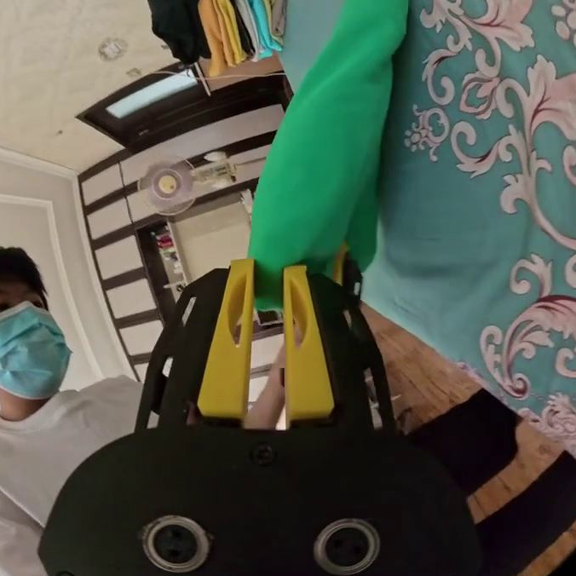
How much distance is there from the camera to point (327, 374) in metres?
0.07

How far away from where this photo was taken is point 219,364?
72 mm

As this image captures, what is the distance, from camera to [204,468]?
0.141 ft

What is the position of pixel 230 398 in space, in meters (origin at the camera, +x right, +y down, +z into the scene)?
(-0.016, 0.032, 0.064)

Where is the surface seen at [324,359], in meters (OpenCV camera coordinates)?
(0.012, 0.023, 0.076)

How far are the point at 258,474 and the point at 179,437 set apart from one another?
2.0 cm

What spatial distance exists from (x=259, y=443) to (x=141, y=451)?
0.03m

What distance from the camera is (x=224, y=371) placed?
0.07 m

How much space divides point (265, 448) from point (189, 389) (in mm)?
29

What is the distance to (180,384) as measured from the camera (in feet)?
0.21

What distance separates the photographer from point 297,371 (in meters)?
0.07

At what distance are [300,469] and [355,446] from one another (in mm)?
14

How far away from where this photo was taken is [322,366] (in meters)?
0.07

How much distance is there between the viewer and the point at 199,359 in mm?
72

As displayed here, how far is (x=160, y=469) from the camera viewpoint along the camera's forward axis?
41 millimetres

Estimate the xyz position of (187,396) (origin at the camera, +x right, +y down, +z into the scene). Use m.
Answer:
(-0.028, 0.032, 0.062)
